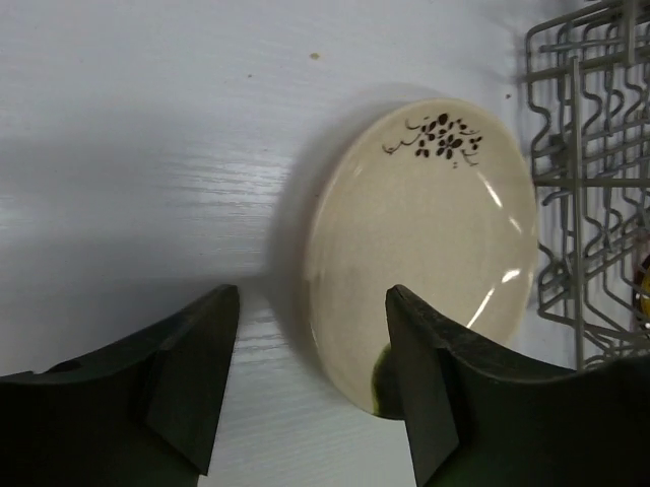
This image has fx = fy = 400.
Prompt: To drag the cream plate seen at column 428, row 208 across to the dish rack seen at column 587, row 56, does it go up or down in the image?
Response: up

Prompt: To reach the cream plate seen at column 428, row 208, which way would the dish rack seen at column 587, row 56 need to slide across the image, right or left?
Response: left

